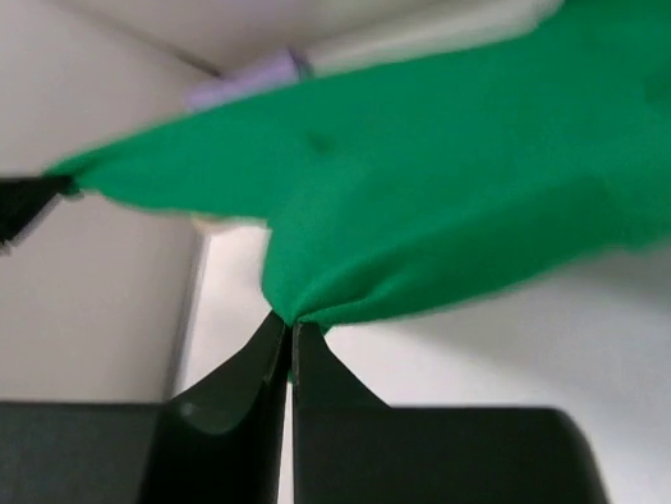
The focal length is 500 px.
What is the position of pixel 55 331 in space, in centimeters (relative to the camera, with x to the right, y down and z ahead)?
(-48.6, 13.9, 84.3)

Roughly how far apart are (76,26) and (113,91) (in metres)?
0.113

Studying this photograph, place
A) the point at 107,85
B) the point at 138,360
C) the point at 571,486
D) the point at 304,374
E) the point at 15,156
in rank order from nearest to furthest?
the point at 571,486
the point at 304,374
the point at 15,156
the point at 107,85
the point at 138,360

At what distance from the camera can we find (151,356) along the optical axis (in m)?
0.987

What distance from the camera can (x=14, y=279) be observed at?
2.575ft

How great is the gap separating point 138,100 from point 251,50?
22.4 centimetres

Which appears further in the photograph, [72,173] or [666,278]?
[72,173]

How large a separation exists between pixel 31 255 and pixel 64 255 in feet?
0.172

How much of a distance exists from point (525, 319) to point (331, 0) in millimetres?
513

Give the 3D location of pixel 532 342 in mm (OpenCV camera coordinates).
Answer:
(186, 85, 479)

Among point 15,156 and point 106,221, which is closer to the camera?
point 15,156

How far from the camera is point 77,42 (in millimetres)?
802

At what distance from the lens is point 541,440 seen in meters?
0.033

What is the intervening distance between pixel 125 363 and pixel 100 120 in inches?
17.89

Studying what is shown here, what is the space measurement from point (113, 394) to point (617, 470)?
2.766ft

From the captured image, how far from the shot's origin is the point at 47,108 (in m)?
0.784

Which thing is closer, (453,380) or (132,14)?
(453,380)

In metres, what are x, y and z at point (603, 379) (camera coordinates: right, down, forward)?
(0.229, 0.109, 0.434)

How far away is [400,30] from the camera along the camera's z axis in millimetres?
641

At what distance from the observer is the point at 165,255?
97.9 cm

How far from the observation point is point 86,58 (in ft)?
2.674

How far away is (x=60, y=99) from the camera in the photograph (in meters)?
0.796

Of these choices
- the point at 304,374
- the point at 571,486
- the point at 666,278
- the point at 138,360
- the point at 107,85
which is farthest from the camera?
the point at 138,360
